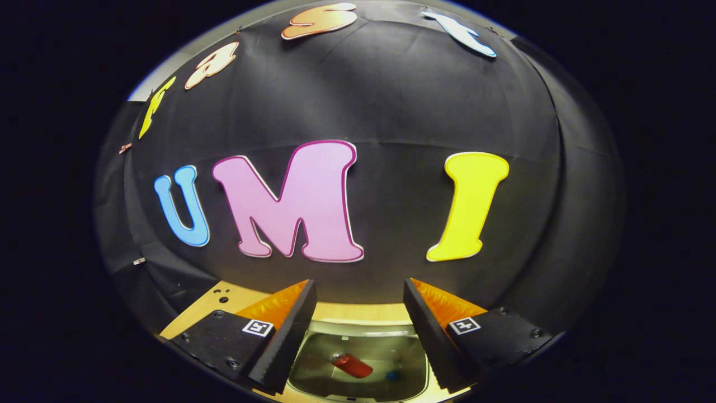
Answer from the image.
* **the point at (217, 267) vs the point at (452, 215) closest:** The point at (452, 215)
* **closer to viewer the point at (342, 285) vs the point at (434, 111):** The point at (434, 111)
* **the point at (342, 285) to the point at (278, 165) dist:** 39 cm
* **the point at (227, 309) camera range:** 48 cm
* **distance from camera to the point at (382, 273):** 43 cm
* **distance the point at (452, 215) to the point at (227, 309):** 90 cm
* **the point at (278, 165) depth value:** 32 cm
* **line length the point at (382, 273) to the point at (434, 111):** 43 cm
